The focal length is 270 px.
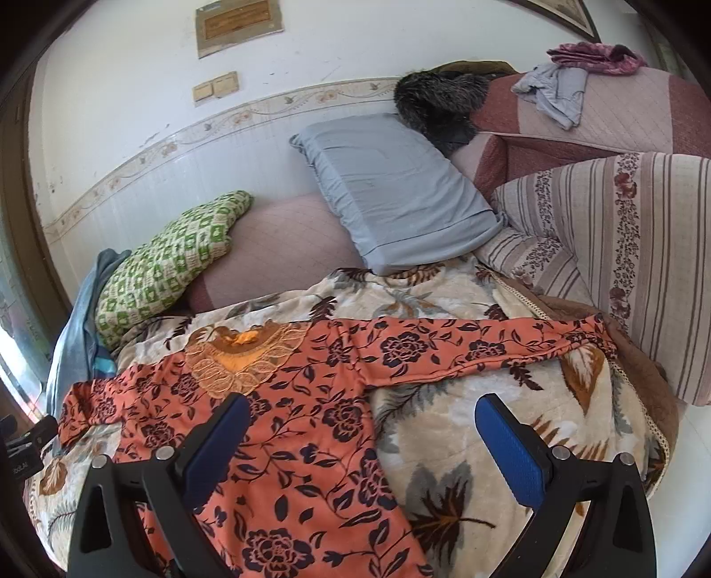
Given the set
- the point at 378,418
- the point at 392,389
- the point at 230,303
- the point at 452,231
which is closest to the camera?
the point at 378,418

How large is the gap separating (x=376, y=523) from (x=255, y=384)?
11.54 inches

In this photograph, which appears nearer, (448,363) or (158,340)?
(448,363)

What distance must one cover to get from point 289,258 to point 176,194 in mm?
578

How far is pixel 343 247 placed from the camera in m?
0.671

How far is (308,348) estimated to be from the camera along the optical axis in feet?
1.536

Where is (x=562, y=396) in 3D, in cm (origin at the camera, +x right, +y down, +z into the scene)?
(28.4, 11.6, 29.4)

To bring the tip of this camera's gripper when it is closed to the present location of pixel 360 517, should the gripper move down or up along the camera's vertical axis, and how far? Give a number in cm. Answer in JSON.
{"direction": "down", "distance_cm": 17.5}

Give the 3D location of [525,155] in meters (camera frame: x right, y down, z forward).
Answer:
(0.432, -0.412, 0.529)

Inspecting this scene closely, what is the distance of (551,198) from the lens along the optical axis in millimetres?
455

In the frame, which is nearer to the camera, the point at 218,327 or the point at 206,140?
the point at 218,327

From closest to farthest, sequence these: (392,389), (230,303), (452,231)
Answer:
(392,389), (452,231), (230,303)

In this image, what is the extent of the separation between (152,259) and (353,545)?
756 mm

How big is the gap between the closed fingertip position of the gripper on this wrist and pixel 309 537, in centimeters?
22.5

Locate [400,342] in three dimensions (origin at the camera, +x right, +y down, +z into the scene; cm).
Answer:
(6.7, 4.7, 45.0)

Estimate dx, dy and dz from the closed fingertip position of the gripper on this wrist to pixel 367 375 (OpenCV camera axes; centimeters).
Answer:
(0.9, 5.4, 27.0)

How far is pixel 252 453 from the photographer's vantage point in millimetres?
310

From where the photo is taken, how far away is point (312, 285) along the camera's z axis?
70.0cm

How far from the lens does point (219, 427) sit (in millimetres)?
86

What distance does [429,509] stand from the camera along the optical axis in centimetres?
22.7

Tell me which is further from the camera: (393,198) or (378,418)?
(393,198)

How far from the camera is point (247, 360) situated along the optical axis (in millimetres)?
474

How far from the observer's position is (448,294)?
55.0cm

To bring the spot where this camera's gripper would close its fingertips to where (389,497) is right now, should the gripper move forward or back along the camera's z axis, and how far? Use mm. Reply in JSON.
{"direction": "forward", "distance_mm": 110}

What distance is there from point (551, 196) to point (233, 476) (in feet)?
2.517

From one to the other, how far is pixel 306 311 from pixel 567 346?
20.19 inches

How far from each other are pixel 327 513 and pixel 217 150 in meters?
1.021
